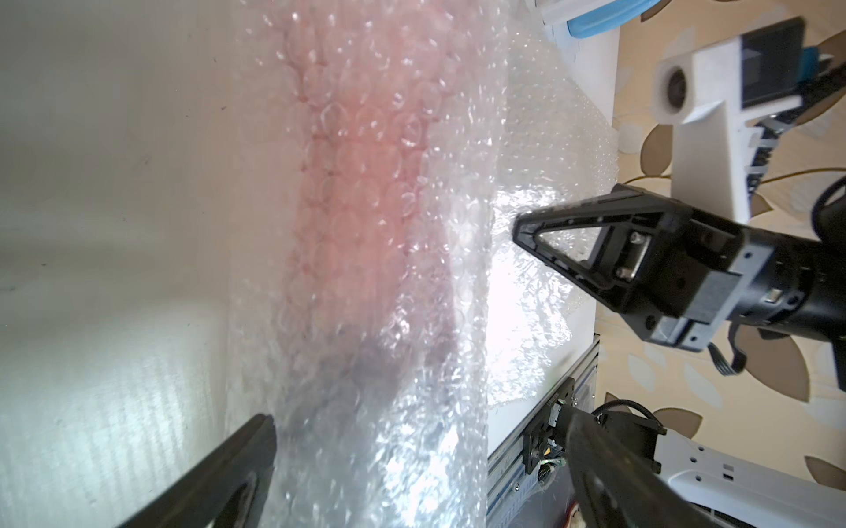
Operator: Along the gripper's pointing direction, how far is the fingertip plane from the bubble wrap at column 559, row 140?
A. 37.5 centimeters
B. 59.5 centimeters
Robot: A.
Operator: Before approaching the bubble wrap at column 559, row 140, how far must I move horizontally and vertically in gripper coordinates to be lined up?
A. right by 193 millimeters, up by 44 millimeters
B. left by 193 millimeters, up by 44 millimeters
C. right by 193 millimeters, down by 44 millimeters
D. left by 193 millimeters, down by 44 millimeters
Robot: A.
